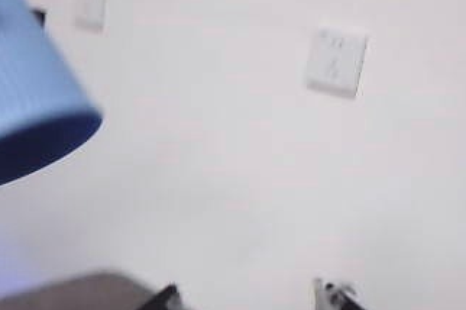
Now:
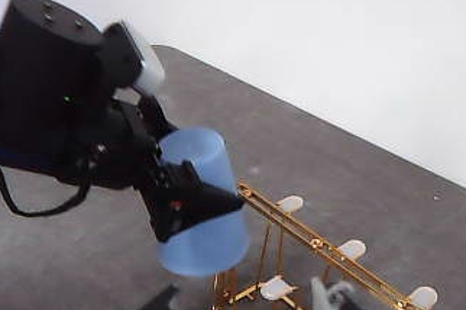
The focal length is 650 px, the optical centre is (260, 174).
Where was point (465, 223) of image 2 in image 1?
out of view
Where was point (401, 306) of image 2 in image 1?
out of view
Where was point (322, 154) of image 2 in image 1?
out of view
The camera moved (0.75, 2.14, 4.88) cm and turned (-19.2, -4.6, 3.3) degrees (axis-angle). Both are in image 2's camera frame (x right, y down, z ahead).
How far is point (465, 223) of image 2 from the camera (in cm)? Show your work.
In image 1: out of view, so can't triangulate
Depth ≈ 86.4 cm
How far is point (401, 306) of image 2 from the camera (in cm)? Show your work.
In image 1: out of view, so can't triangulate
Depth ≈ 51.7 cm
